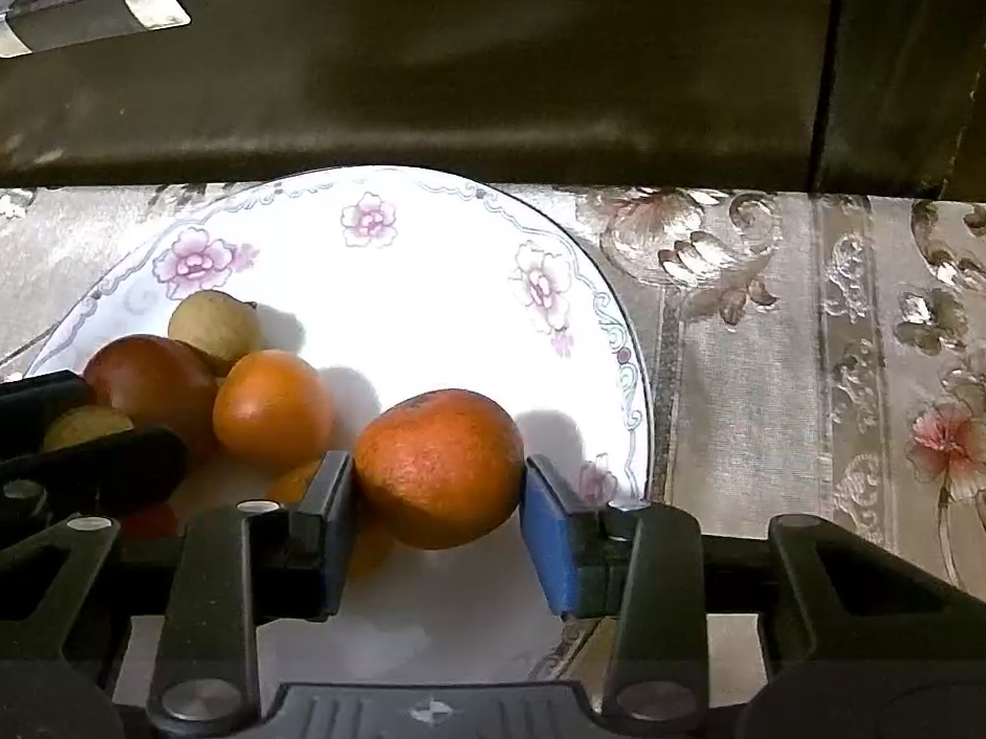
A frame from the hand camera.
Jaw opening for the orange fruit located at (439, 465)? Measure in mm. Roughly is fine.
29

Checking: how far is the white floral plate from my camera right now? Measure in mm. Roughly is fine.
223

Between the tan round fruit located at (84, 423) and the orange fruit located at (439, 465), which is further from where the shot was taken?
tan round fruit

